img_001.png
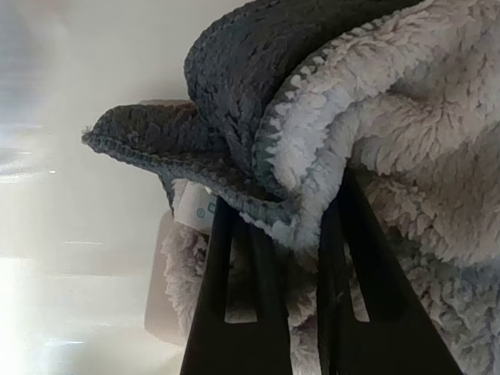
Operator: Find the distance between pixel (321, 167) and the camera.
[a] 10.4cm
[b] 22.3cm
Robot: a
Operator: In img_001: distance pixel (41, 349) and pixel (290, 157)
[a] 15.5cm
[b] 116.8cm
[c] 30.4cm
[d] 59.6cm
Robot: a
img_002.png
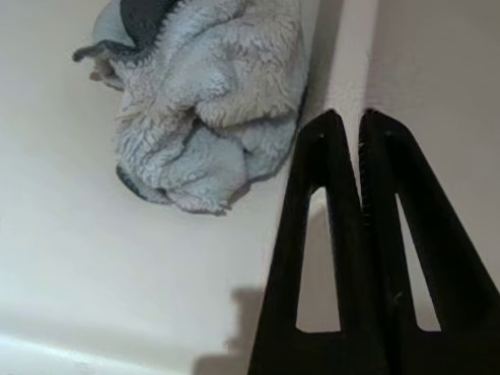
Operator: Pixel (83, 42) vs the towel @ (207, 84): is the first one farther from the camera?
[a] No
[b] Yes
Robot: b
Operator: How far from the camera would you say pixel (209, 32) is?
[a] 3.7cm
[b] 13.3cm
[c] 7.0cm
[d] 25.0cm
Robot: d
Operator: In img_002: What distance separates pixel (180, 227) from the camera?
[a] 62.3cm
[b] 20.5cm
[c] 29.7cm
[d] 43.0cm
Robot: c
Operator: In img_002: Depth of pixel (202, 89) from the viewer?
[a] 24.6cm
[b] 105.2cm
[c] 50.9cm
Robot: a
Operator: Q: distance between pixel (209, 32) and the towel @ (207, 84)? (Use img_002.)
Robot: 2.1cm
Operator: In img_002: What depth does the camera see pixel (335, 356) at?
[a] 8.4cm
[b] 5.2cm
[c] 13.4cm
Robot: a
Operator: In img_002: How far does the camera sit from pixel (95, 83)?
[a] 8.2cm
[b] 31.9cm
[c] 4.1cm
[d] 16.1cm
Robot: b
